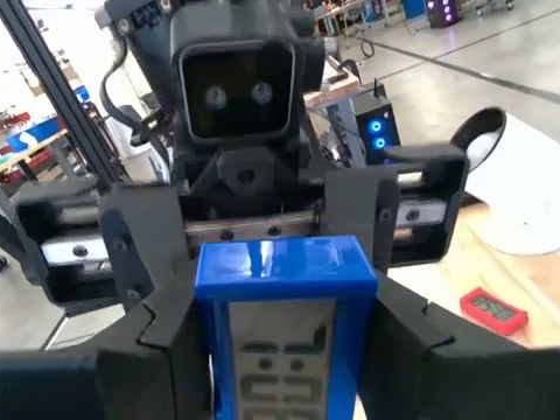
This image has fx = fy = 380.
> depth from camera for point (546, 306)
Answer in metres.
0.468 m
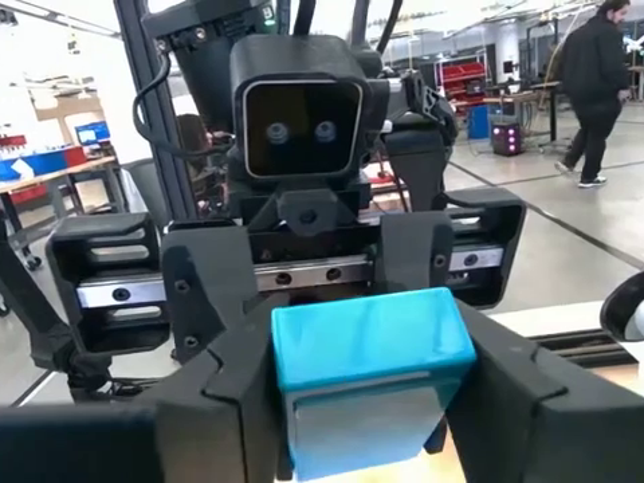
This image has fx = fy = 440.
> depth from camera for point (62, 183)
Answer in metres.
4.835 m
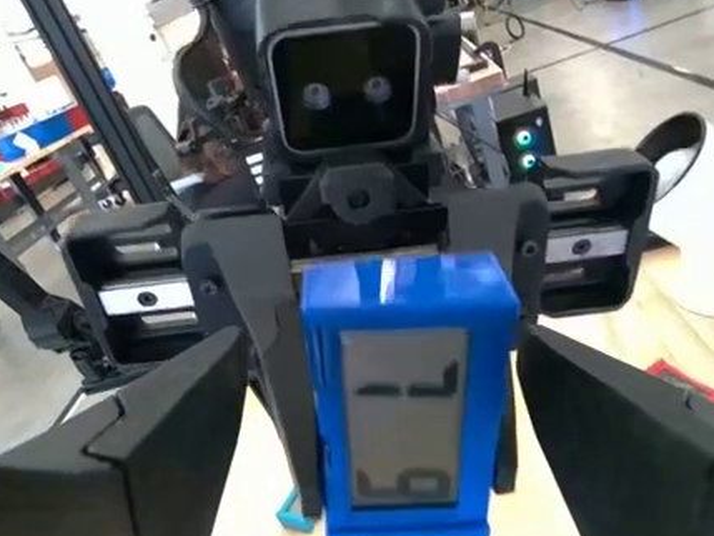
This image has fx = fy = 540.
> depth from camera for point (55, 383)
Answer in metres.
2.914 m
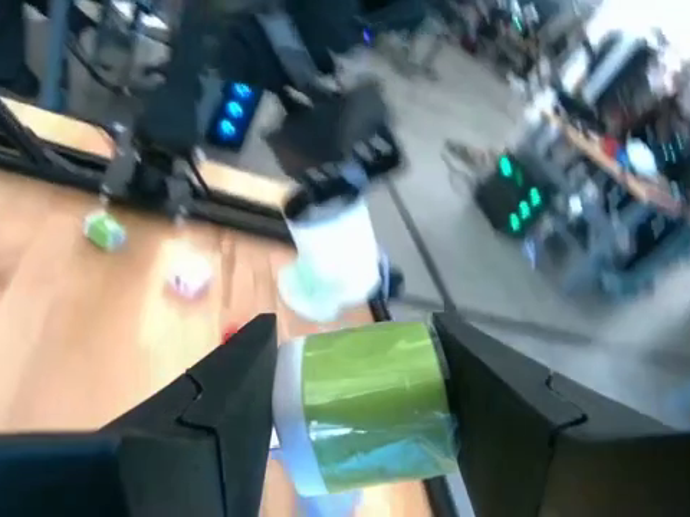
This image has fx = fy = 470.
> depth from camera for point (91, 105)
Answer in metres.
2.117 m
